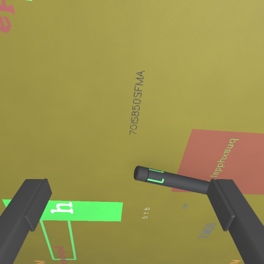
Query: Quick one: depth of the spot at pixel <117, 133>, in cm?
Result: 13.6 cm.
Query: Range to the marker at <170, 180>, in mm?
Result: Estimated at 152 mm.
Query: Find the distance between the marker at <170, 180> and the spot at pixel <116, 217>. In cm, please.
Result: About 8.9 cm.
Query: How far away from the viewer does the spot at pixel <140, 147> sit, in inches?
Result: The depth is 5.7 in.
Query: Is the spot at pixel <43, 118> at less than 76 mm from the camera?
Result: no
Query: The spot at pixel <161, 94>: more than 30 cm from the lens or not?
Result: no
